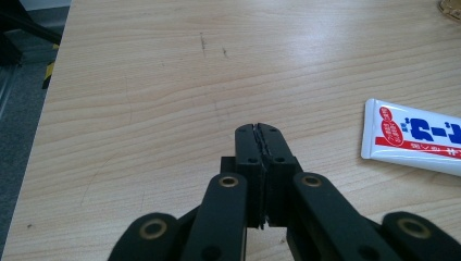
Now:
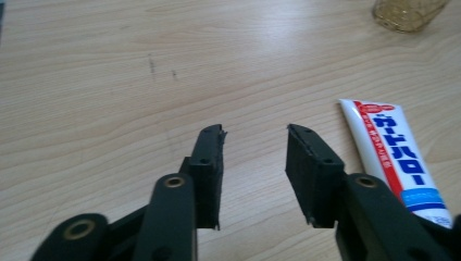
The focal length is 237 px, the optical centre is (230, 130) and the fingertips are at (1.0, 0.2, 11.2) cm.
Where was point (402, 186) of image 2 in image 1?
out of view
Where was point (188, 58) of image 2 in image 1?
[239, 38]
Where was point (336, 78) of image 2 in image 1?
[397, 67]
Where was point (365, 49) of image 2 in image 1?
[431, 40]
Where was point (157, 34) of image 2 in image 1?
[209, 16]
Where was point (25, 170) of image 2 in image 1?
[78, 125]
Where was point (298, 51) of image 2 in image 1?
[354, 39]
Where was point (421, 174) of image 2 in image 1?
out of view
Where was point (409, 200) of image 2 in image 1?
out of view
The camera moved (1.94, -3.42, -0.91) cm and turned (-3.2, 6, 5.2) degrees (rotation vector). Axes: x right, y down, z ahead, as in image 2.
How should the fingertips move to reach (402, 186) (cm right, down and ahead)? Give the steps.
In image 1: out of view, so can't triangulate
Depth ≈ 16.1 cm
Right of the camera = (x − centre x) × depth ÷ focal length = (402 − 230) × 16.1 ÷ 237 = 11.7 cm
Down from the camera = (y − centre y) × depth ÷ focal length = (186 − 130) × 16.1 ÷ 237 = 3.8 cm
Offset = (right, down, depth) − fingertips = (11.7, 3.8, 16.1) − (1.0, 0.2, 11.2) = (10.7, 3.6, 4.9) cm
Is that point where the fingertips would close? no
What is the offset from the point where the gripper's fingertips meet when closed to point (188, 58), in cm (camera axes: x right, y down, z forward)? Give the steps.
In image 1: (239, 38)
Lens distortion: small
Without the rotation = (239, 38) rotated by (3.2, -6, -5.2) degrees = (205, 23)
Parallax in y = 23 − 58 = -35 px
Pixels from centre = 23 − 130 = -107 px
Depth = (focal length × move down − pixels from centre × move ahead) ÷ parallax = (237 × (-3.42) − (-107) × (-0.91)) ÷ (-35) = (-810.54 − 97.37) ÷ (-35) = -907.91 ÷ (-35) = 25.9 cm
Right of the camera = (x − centre x) × depth ÷ focal length = (188 − 230) × 25.9 ÷ 237 = -4.6 cm
Down from the camera = (y − centre y) × depth ÷ focal length = (58 − 130) × 25.9 ÷ 237 = -7.9 cm
Offset = (right, down, depth) − fingertips = (-4.6, -7.9, 25.9) − (1.0, 0.2, 11.2) = (-5.6, -8.1, 14.7) cm
Is that point where the fingertips would close? no
